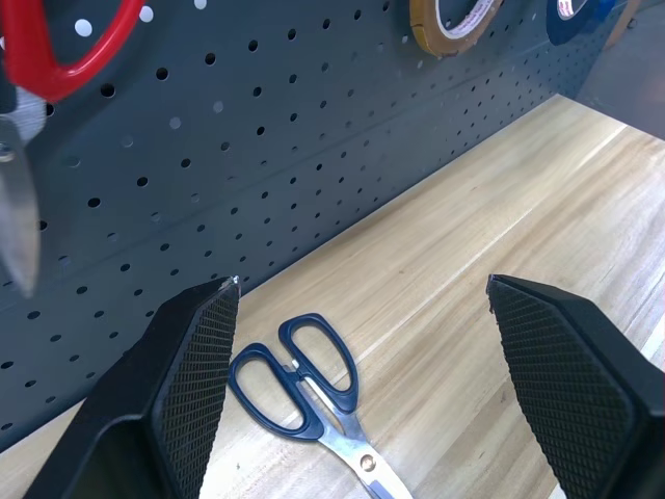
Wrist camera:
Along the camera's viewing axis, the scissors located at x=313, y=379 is 0.28 meters out.
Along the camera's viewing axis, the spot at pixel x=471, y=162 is 0.44 meters out.
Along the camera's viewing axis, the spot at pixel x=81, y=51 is 0.14 meters out.
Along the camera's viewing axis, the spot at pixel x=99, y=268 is 0.21 meters out.
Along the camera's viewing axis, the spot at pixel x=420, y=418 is 0.27 meters out.
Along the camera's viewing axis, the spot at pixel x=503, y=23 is 0.34 meters out.
